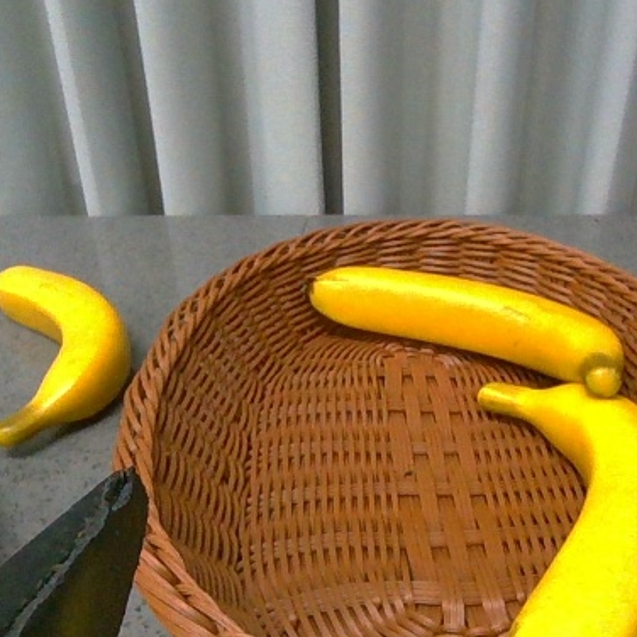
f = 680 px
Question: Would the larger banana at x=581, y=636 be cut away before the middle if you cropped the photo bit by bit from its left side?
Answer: no

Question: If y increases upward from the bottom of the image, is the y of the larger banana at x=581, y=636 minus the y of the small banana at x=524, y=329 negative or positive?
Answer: negative

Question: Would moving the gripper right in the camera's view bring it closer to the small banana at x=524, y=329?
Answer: yes

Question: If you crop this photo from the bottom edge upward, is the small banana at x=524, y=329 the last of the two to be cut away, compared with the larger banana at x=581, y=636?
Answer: yes

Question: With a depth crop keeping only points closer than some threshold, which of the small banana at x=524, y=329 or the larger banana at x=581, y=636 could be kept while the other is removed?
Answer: the larger banana

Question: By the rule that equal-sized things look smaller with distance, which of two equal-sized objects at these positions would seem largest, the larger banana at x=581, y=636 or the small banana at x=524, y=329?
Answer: the larger banana

